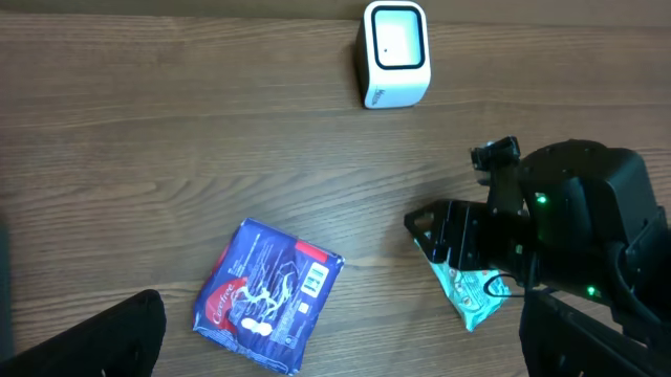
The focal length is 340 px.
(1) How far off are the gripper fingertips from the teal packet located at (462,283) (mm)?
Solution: 366 mm.
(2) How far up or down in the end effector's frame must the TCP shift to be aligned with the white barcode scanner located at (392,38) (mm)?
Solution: 55 mm up.
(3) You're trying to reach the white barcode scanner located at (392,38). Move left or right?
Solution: Right.
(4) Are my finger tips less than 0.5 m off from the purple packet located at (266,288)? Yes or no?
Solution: Yes.
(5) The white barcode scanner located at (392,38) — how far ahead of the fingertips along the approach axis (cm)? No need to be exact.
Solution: 42 cm.
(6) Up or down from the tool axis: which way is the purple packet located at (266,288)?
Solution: Down.
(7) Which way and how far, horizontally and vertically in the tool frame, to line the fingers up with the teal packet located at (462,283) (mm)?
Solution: 154 mm right, 215 mm down.
